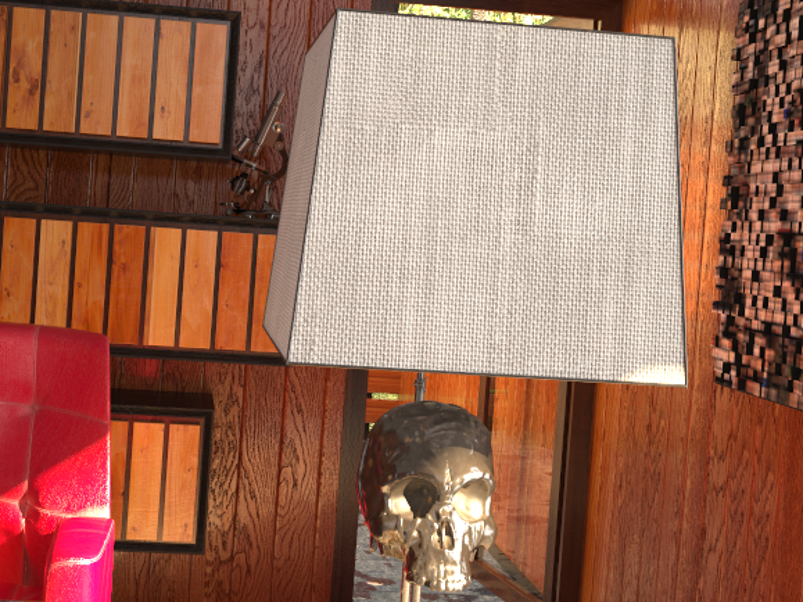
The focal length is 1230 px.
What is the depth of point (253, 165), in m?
3.287
